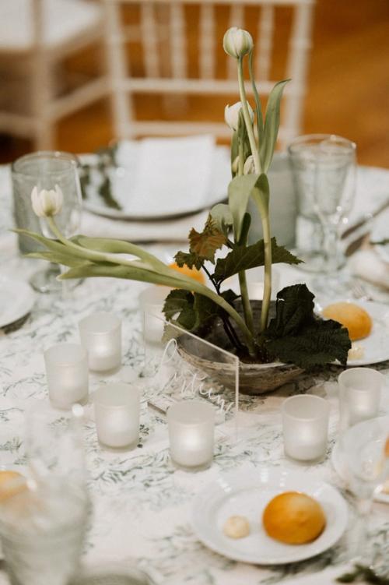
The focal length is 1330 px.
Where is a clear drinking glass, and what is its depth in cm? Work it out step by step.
Location: (25, 215)
Edge pixels: (43, 291), (47, 151)
Apparent size = sqrt((47 - 43)^2 + (291 - 151)^2) = 140 px
Real size: about 17.6 cm
Distance from the camera = focal length * real size / apparent size = 1330 * 17.6 / 140 = 167.2 cm
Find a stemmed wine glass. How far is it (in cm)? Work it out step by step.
Location: (326, 187)
Edge pixels: (320, 134), (335, 269)
Apparent size = sqrt((335 - 320)^2 + (269 - 134)^2) = 136 px
Real size: about 17.1 cm
Distance from the camera = focal length * real size / apparent size = 1330 * 17.1 / 136 = 167.2 cm
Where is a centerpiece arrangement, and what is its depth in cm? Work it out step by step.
Location: (221, 233)
Edge pixels: (224, 37), (277, 385)
Apparent size = sqrt((277 - 224)^2 + (385 - 37)^2) = 352 px
Real size: about 35.8 cm
Distance from the camera = focal length * real size / apparent size = 1330 * 35.8 / 352 = 135.3 cm
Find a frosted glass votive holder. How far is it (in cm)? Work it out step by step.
Location: (191, 434)
Edge pixels: (190, 400), (193, 470)
Apparent size = sqrt((193 - 190)^2 + (470 - 400)^2) = 70 px
Real size: about 6.8 cm
Distance from the camera = focal length * real size / apparent size = 1330 * 6.8 / 70 = 129.2 cm
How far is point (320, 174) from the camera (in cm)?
165.5
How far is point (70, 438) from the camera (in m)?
1.131
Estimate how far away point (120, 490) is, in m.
1.269
